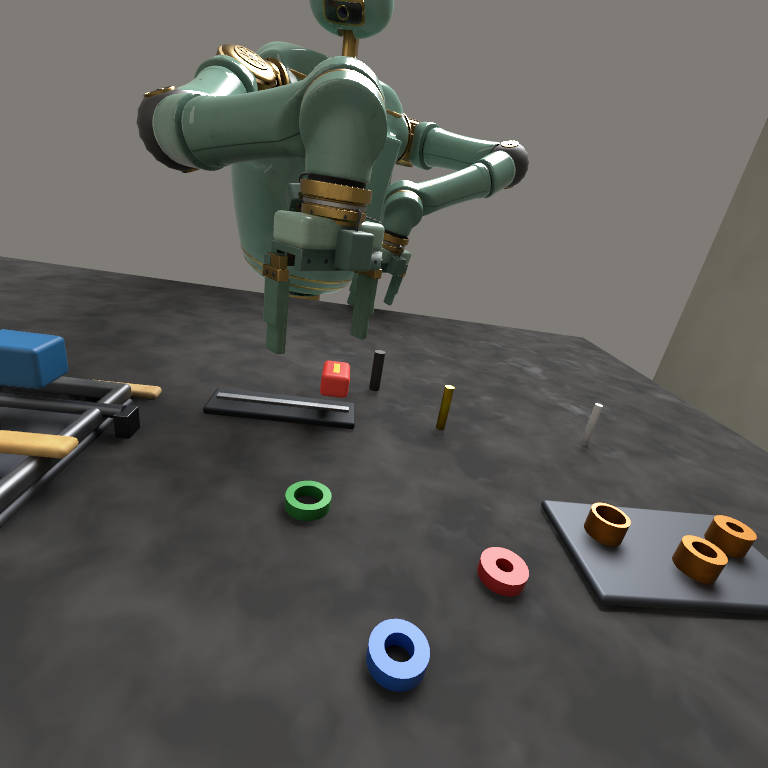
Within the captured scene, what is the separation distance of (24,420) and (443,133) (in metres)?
1.03

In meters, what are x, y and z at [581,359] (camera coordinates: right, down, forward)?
(0.378, -0.047, 0.818)

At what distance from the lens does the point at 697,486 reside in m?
0.44

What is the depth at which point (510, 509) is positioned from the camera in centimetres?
35.7

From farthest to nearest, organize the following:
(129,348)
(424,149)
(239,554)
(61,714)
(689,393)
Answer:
(689,393)
(424,149)
(129,348)
(239,554)
(61,714)

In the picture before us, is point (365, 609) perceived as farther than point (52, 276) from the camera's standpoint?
No

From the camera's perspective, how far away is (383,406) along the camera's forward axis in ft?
1.63

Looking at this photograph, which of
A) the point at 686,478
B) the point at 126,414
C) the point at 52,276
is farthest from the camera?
the point at 52,276

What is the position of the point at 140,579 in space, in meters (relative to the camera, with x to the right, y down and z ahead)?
(-0.139, 0.112, 0.244)

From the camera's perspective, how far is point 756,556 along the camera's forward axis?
1.106ft

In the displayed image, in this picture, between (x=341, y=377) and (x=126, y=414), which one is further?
(x=341, y=377)

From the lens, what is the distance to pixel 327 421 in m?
0.43

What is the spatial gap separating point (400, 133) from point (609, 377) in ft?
2.47

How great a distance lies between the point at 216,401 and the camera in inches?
16.96

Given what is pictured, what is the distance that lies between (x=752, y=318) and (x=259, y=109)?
240.1 cm

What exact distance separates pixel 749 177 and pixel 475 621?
2.75 meters

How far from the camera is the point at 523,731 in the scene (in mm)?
202

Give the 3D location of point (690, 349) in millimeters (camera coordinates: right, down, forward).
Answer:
(1648, -186, 2296)

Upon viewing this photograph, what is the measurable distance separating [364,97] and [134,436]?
1.138 ft

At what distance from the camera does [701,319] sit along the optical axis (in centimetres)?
224.9

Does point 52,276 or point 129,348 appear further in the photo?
point 52,276

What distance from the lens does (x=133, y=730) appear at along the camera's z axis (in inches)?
7.05

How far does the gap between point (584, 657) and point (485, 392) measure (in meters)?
0.37
